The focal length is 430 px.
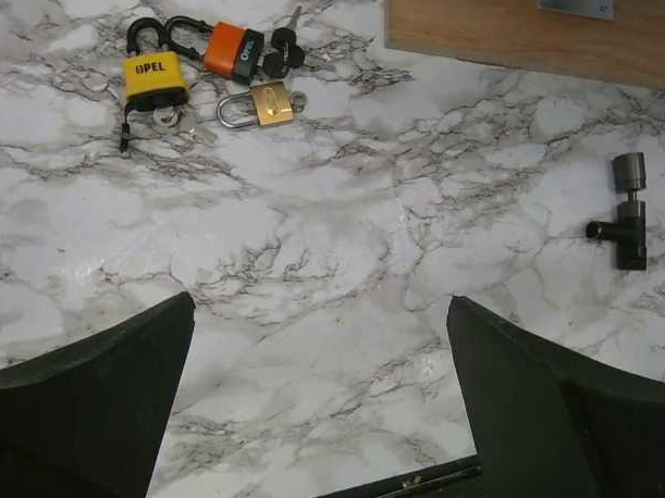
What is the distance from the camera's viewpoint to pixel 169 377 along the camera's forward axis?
129 mm

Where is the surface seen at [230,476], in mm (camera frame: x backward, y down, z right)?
(-354, 191, -86)

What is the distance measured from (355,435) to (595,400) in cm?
34.7

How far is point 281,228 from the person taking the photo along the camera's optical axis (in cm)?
38.3

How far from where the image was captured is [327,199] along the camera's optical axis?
0.396 meters

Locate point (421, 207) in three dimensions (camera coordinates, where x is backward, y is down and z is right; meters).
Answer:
(-0.417, -0.041, 0.087)

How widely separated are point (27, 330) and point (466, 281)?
1.254ft

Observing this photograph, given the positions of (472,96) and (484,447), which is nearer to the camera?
(484,447)

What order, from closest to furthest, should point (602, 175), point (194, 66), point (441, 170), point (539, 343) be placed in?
point (539, 343) → point (194, 66) → point (441, 170) → point (602, 175)

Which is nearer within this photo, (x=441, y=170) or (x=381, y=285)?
(x=381, y=285)

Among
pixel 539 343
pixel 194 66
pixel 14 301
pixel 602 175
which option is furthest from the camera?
pixel 602 175

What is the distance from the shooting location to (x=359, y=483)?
1.241 ft

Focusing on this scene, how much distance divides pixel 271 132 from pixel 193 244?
0.123 meters

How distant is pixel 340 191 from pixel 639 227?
32.9cm

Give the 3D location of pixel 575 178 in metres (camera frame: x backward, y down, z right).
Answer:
(-0.464, -0.078, 0.268)

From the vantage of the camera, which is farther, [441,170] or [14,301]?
[441,170]

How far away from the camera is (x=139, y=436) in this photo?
0.111 m

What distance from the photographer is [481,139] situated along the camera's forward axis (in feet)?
1.445

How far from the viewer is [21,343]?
12.91 inches

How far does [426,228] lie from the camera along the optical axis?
1.367ft

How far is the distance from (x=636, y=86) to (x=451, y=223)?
30.2 cm

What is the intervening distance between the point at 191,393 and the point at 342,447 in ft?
0.463

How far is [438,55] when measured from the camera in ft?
1.436
